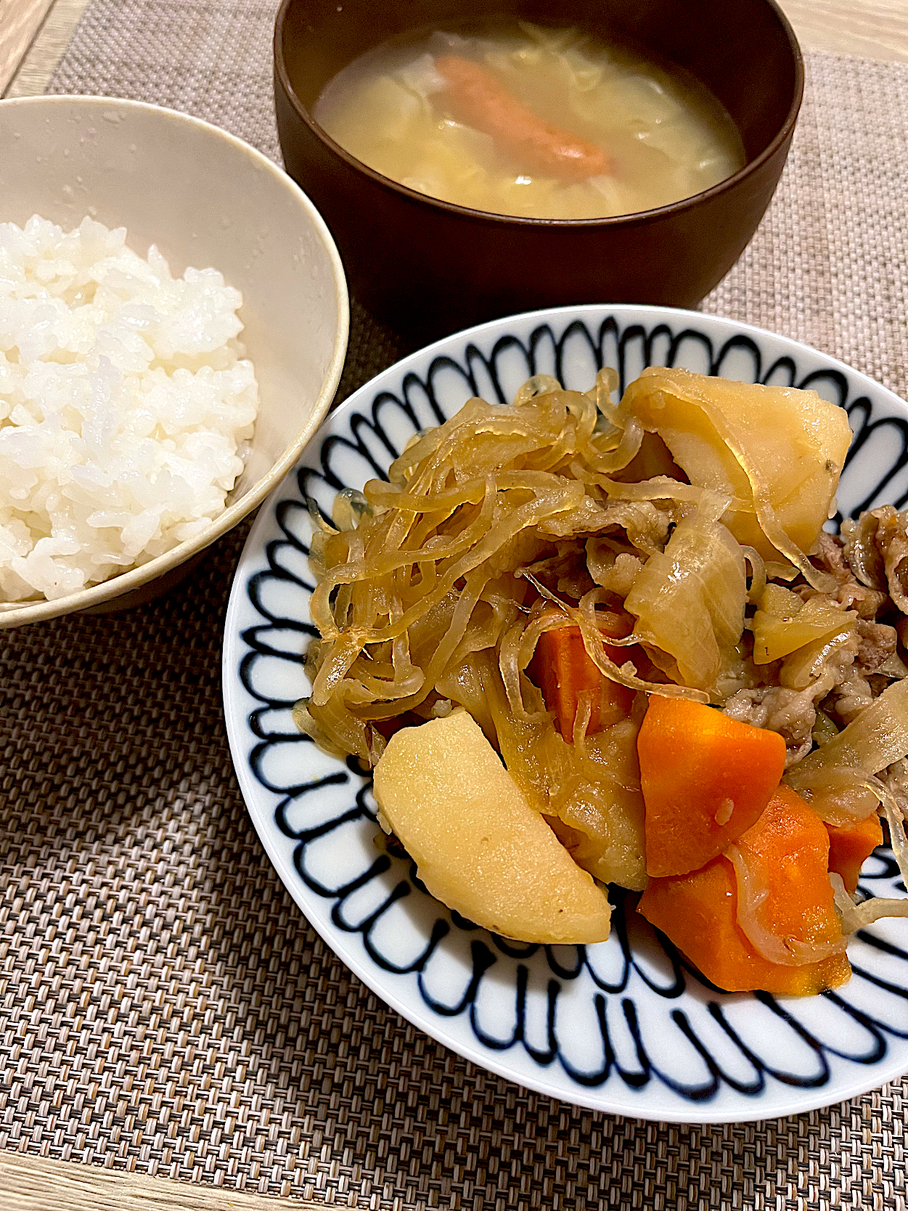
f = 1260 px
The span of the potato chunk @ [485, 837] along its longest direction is 6.4cm.
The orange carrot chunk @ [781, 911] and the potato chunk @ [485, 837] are 7.2cm apart.
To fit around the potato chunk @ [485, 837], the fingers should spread 3.1cm.
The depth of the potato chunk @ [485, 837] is 29.0cm.
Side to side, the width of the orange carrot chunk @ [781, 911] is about 3.8cm.
